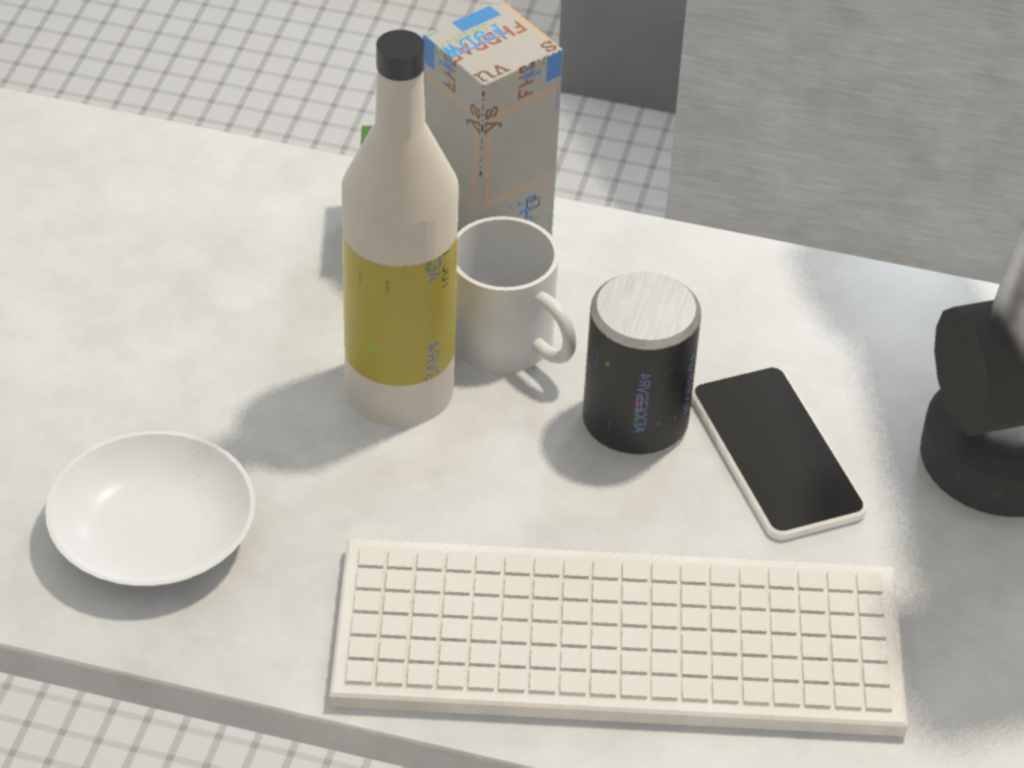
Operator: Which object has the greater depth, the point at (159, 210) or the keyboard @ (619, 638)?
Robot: The point at (159, 210).
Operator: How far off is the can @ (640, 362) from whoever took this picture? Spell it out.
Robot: One hundred sixty-nine centimetres.
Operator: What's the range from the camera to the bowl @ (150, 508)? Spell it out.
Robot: One hundred seventy-one centimetres.
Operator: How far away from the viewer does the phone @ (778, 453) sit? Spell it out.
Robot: One hundred seventy-six centimetres.
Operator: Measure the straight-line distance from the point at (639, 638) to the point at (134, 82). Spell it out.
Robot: Two hundred six centimetres.
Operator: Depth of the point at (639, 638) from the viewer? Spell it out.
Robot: One hundred sixty-three centimetres.
